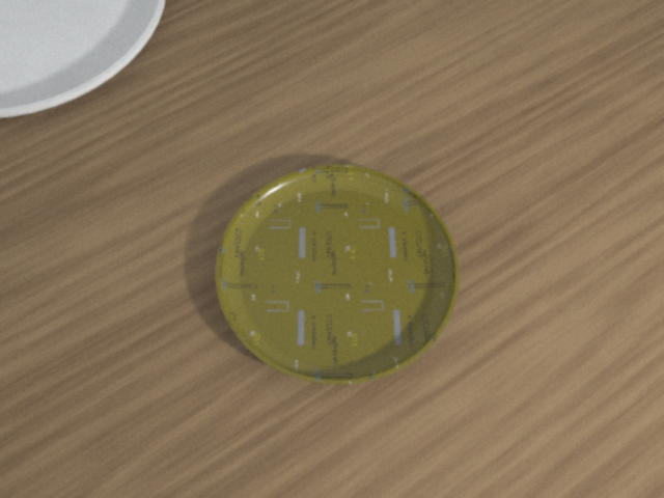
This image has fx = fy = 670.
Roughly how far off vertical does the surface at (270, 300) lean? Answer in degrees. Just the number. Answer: 90
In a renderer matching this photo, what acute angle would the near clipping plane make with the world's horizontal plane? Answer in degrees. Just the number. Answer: 28
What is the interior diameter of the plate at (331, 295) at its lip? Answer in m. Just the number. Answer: 0.13
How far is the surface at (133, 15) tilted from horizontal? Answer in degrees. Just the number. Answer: 0
